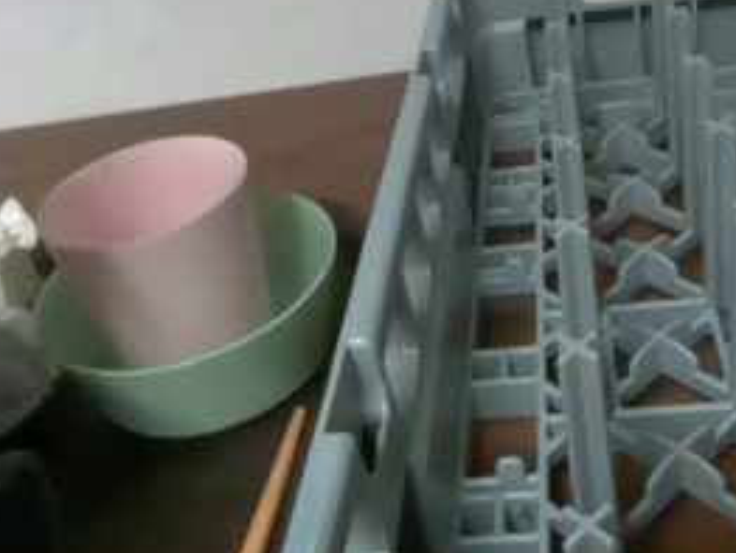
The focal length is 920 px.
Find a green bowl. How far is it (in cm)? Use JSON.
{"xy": [192, 397], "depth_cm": 31.6}
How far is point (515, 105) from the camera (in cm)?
51.4
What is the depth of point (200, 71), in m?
0.624
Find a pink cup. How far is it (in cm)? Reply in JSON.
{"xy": [172, 195], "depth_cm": 35.1}
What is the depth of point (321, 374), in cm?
35.9
